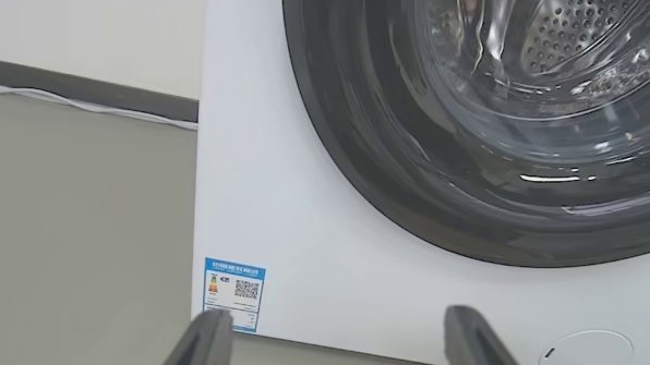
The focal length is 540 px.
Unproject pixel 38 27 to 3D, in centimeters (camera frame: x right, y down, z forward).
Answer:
(-53.0, -28.1, 103.3)

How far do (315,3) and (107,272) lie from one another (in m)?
0.493

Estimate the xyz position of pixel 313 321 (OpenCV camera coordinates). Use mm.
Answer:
(-18, 176, 658)

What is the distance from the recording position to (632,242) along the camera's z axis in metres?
0.521

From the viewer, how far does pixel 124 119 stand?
1042 mm

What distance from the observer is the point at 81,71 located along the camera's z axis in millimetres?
1071

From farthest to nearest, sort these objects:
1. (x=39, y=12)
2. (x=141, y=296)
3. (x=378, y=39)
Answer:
(x=39, y=12)
(x=141, y=296)
(x=378, y=39)

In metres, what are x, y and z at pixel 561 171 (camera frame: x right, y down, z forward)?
(0.221, -0.010, 0.507)

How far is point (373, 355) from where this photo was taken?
68.1 cm

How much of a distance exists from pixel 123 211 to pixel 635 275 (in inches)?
27.92

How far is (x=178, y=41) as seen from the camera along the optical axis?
101.4cm

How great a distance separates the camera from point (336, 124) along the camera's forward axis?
0.494 metres

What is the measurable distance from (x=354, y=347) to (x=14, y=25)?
2.852 feet

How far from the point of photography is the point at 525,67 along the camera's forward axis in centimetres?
50.8

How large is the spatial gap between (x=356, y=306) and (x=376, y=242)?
10.0 cm

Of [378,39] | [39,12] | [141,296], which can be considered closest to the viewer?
[378,39]

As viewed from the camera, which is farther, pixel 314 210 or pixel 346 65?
pixel 314 210

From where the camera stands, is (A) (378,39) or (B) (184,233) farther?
(B) (184,233)

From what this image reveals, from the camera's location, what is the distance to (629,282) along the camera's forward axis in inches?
22.96

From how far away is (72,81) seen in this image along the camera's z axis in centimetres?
108.2

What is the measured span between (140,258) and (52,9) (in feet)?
1.751

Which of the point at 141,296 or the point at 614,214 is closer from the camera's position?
the point at 614,214

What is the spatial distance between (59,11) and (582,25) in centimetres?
89.2
